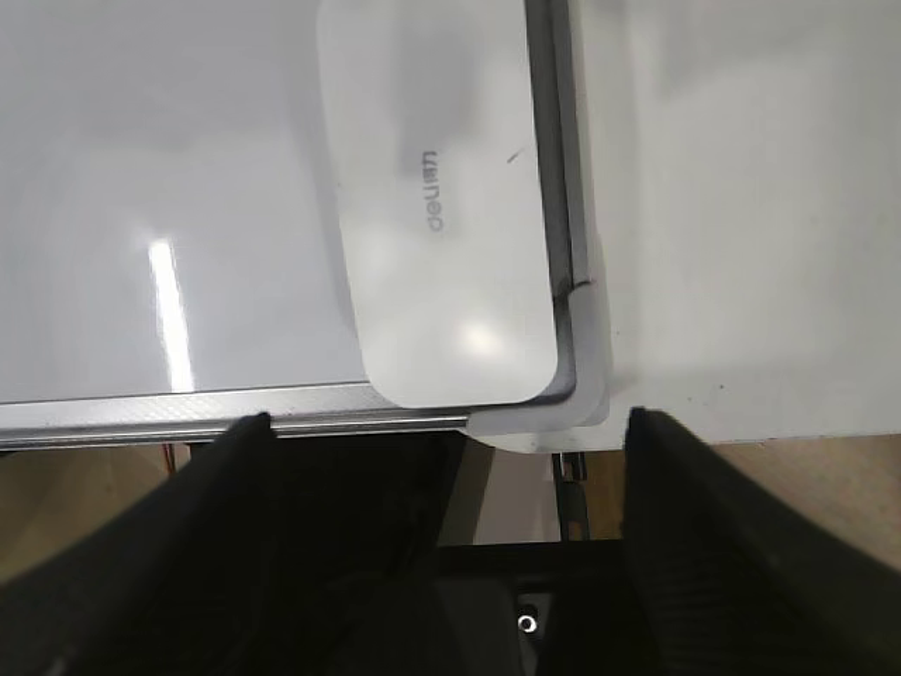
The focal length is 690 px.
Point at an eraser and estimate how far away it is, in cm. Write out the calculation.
Location: (445, 210)
Opposite edges: (337, 209), (540, 190)
Span in pixels = sqrt((540 - 337)^2 + (209 - 190)^2) = 204 px
Real span ≈ 6.0 cm
Distance = focal length * real span / span in pixels = 690 * 6.0 / 204 = 20.3 cm
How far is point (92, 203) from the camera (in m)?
0.253
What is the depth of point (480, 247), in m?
0.197
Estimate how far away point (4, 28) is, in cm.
24.8
